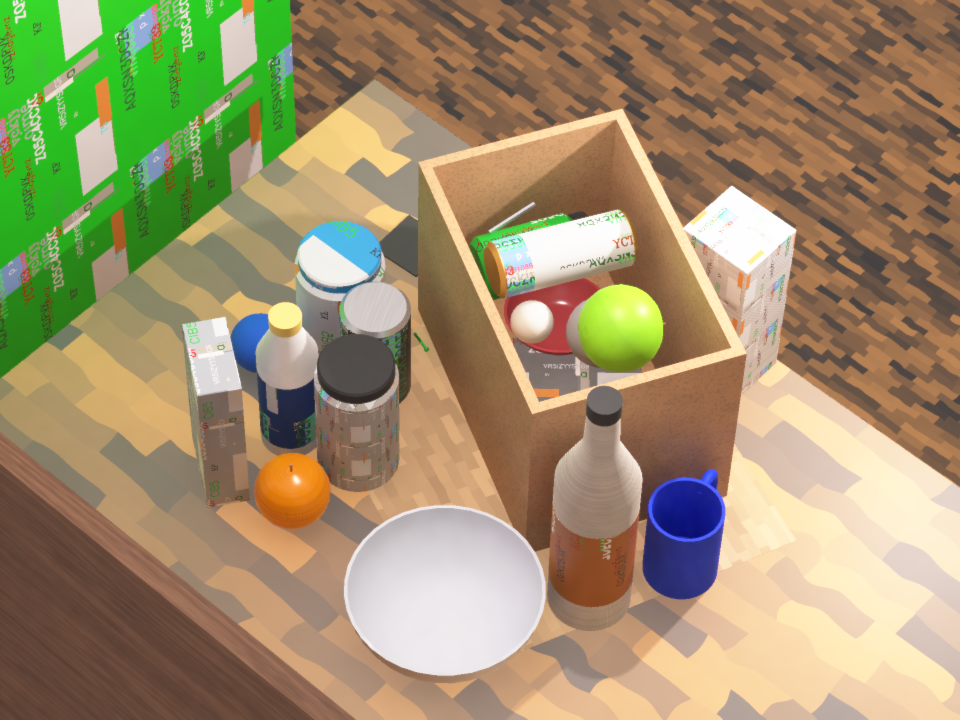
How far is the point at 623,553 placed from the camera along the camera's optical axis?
2.80m

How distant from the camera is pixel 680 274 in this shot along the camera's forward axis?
2.90 m

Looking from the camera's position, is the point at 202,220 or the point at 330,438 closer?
the point at 330,438

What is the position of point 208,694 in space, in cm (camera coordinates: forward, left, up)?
(238.8, 20.2, -24.9)

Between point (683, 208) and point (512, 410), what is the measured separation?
1506 millimetres

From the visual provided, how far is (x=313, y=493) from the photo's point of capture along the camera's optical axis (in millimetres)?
2908

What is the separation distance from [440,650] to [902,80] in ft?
5.93

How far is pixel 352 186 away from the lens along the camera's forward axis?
3.20 m

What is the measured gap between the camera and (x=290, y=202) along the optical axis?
3.18 metres

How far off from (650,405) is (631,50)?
5.632ft

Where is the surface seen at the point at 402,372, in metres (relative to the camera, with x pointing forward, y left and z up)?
(2.996, 0.072, -0.012)

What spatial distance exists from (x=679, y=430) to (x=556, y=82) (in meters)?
1.63

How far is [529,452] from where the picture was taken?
280.9cm

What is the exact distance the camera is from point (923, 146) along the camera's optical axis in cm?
436.7

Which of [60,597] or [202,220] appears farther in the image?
[202,220]

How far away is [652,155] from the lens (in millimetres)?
4349
